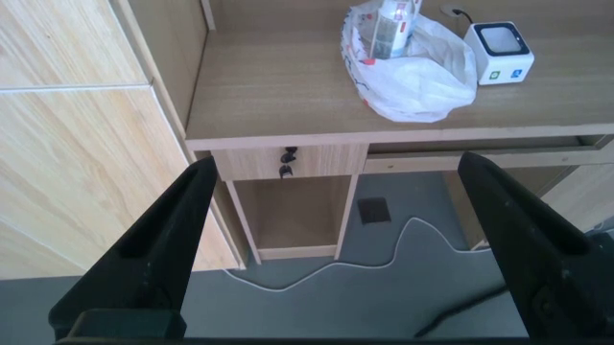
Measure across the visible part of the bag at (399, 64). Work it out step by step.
Physical span ≈ 23.1 cm
Edge pixels: (341, 44), (475, 92)
Span in pixels = √((475 − 341)² + (92 − 44)²) = 142 px
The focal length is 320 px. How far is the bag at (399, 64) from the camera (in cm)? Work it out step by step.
Distance = focal length × physical span / span in pixels = 320 × 23.1 / 142 = 52.1 cm
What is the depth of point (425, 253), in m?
1.091
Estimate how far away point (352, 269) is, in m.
1.060
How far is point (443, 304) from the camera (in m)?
1.009
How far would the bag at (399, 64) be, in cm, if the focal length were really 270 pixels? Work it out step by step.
Distance = focal length × physical span / span in pixels = 270 × 23.1 / 142 = 43.9 cm
